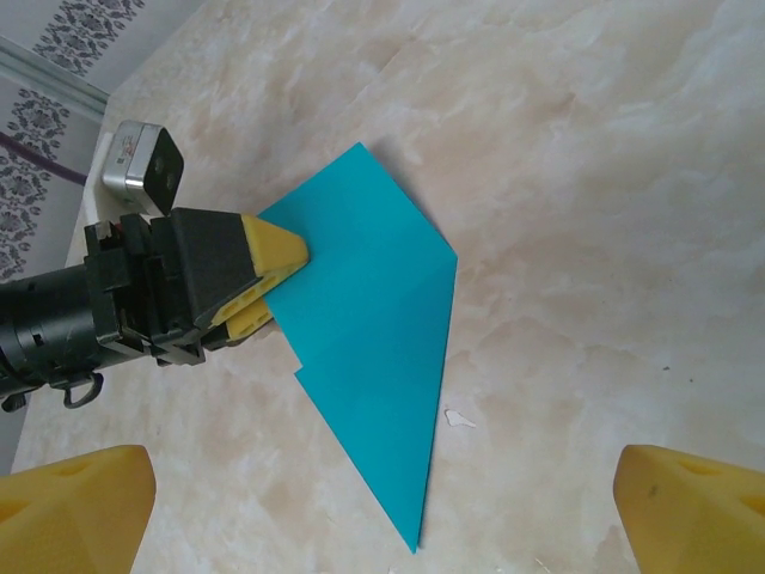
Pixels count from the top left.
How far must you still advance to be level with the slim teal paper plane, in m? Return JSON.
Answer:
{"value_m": 0.141}
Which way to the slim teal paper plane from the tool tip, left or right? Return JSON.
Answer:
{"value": "left"}
